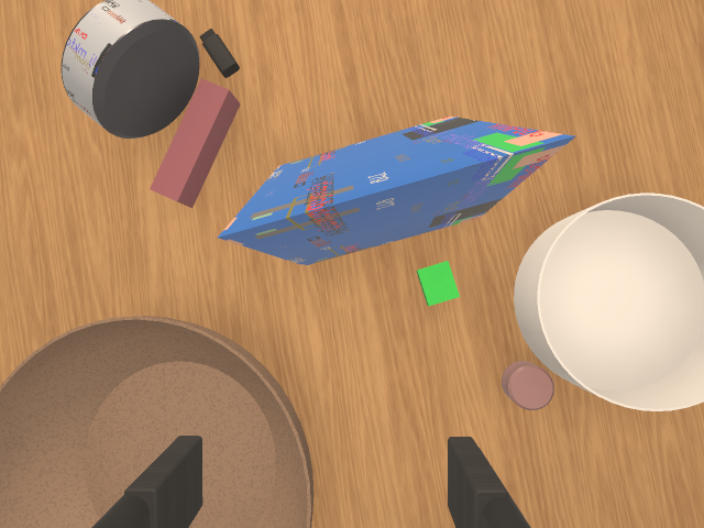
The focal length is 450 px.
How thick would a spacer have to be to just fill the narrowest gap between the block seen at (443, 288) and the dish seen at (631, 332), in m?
0.038
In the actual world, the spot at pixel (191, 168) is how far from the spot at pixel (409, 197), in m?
0.191
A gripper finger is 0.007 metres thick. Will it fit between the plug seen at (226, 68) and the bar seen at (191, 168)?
yes
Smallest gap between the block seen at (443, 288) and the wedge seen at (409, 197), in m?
0.024
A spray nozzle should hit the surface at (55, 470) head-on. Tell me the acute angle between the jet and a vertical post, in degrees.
45
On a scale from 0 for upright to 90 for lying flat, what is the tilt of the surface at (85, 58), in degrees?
71
